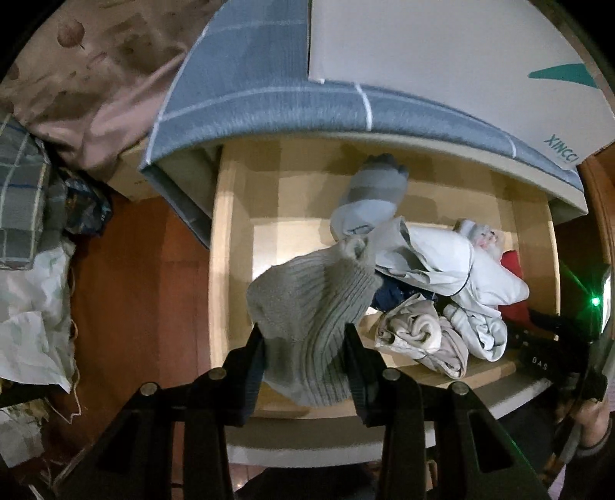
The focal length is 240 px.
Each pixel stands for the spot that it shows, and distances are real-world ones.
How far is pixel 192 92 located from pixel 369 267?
0.498ft

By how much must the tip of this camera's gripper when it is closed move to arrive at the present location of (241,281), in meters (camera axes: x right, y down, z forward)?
(-0.053, -0.020, 0.065)

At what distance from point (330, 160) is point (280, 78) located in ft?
0.48

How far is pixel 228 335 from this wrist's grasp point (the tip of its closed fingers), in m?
0.06

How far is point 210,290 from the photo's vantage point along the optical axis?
0.515ft

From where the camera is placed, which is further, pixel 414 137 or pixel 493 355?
pixel 493 355

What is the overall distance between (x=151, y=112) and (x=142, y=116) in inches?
0.78

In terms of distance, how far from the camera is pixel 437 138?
0.11 m

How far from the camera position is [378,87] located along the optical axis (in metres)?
0.11

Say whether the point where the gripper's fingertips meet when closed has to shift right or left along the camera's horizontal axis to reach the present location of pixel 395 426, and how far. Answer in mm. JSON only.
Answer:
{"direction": "right", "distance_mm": 24}

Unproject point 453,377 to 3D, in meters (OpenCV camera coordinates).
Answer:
(0.127, 0.097, 0.155)

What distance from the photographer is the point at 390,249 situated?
6.96 inches

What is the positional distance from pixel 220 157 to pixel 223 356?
16.0cm

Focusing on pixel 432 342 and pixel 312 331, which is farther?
pixel 432 342

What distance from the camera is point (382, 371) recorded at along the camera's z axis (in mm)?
73

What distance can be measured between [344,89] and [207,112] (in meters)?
0.08

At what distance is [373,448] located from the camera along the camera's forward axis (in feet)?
0.36

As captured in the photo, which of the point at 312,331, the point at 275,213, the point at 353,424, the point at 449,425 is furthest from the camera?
the point at 275,213

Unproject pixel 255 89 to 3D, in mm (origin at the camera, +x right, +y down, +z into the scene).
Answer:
(-28, -100, 106)

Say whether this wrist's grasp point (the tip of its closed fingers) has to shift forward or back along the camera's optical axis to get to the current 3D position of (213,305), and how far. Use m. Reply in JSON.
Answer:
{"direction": "forward", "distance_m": 0.024}

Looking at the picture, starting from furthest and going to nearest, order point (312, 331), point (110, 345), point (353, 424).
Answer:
point (110, 345)
point (353, 424)
point (312, 331)

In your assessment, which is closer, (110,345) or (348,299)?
(348,299)

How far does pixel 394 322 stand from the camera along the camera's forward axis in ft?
0.59

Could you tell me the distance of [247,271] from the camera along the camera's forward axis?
21.3cm

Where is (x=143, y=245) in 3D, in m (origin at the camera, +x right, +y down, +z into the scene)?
(-0.439, -0.053, 0.539)

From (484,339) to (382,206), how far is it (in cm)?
15.3

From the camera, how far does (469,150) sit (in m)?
0.11
